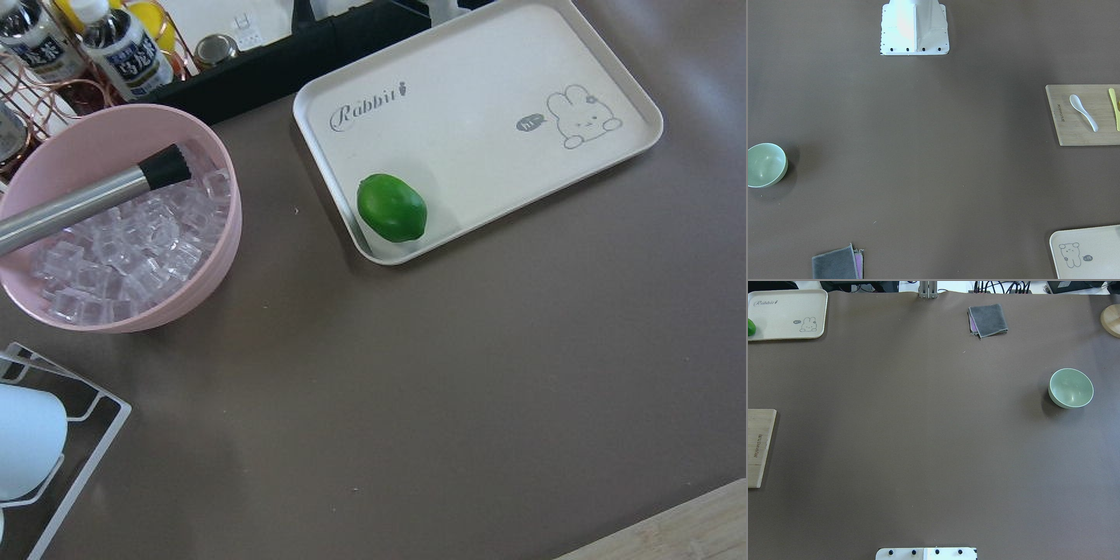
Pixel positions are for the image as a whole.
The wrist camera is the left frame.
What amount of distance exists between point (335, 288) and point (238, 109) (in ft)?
0.744

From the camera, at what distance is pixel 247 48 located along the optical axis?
25.62 inches

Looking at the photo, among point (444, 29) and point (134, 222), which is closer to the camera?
point (134, 222)

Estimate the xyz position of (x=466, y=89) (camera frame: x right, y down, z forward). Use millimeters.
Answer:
(93, -194, 543)

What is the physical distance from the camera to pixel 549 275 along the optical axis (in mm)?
467

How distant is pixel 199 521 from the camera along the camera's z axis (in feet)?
1.413

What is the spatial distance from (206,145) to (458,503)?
1.150ft

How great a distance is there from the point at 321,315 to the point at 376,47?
0.295m

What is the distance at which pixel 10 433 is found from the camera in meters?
0.347

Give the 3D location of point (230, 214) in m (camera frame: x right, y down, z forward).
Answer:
(-0.109, -0.053, 0.414)

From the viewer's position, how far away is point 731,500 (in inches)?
14.97

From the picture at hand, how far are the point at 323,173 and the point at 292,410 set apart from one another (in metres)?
0.222

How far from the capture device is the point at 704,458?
402 millimetres

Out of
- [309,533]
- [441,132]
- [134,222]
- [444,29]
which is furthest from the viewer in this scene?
[444,29]

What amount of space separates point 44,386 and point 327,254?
273 millimetres

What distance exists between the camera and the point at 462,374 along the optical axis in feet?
1.467

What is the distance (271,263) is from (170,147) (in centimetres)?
13.2

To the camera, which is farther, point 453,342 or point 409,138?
point 409,138

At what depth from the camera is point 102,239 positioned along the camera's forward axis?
0.451 meters

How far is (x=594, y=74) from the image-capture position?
20.93 inches

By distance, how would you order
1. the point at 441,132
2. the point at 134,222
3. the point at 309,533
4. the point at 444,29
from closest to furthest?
the point at 309,533 < the point at 134,222 < the point at 441,132 < the point at 444,29

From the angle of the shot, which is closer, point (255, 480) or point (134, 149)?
point (255, 480)

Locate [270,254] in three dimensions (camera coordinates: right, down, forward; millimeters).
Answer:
(-97, -28, 508)
